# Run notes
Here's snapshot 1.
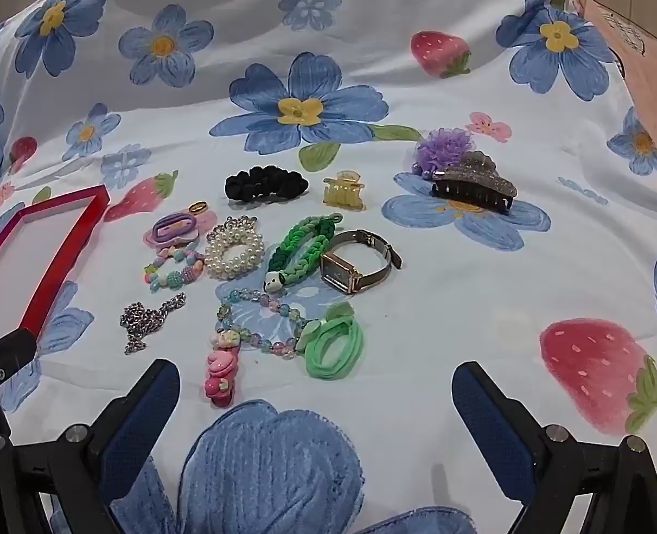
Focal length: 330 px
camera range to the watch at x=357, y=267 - 0.27 meters
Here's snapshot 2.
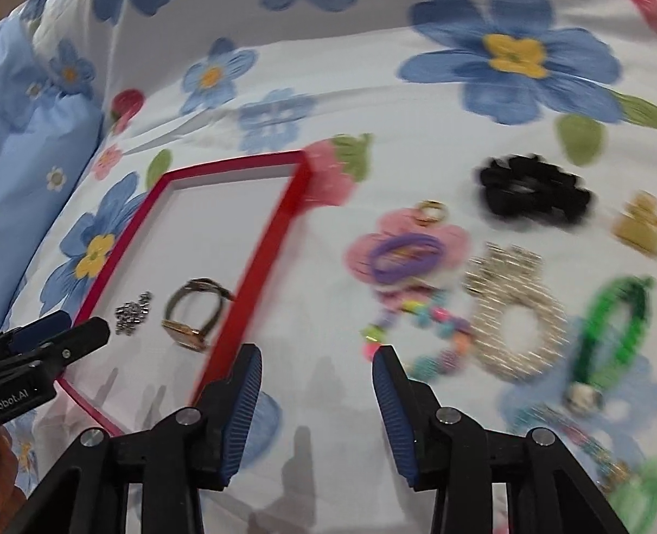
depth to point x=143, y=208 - 0.36 meters
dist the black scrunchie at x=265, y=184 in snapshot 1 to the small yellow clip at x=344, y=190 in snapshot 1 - 0.08 meters
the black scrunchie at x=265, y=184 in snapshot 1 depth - 0.34 meters
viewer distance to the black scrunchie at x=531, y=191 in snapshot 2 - 0.19 meters
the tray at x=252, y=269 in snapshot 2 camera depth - 0.24 meters
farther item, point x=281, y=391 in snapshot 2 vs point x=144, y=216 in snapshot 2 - Point x=144, y=216 in snapshot 2
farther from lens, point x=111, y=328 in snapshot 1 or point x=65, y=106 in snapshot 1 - Point x=65, y=106 in snapshot 1
